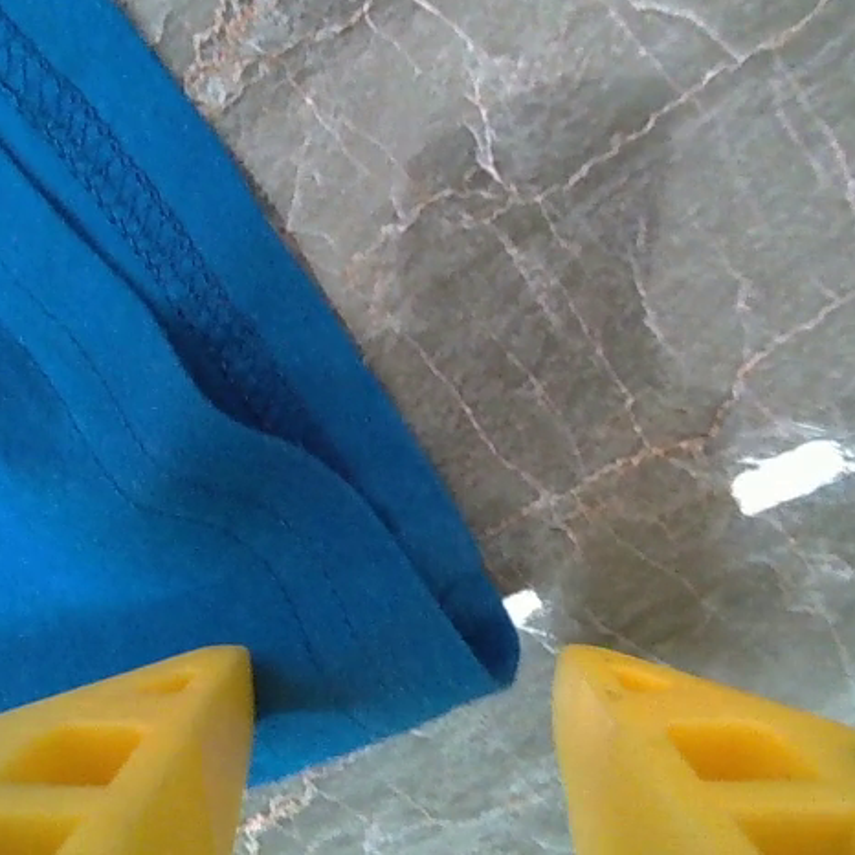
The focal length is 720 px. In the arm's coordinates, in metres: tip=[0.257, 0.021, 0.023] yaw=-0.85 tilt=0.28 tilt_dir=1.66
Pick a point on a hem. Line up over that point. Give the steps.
Hem: pixel (99, 195)
Spot straight below the gripper: (408, 662)
Gap right in the picture: about -0.041 m
Gap up in the picture: about 0.060 m
Picture right, in the arm's axes = (cos(yaw), sin(yaw)) = (cos(-0.85), sin(-0.85)) = (0.660, -0.751)
Picture up, in the arm's axes = (-sin(yaw), cos(yaw)) = (0.751, 0.660)
Move = gap right * picture right + gap up * picture up = -0.041 * (0.660, -0.751) + 0.060 * (0.751, 0.660) = (0.018, 0.070) m
Goal = tip + move = (0.257, 0.021) + (0.018, 0.070) = (0.275, 0.091) m
Distance to move = sqrt(0.018^2 + 0.070^2) = 0.072 m
Already lined up (within 0.02 m)? 0.072 >= 0.02, so no
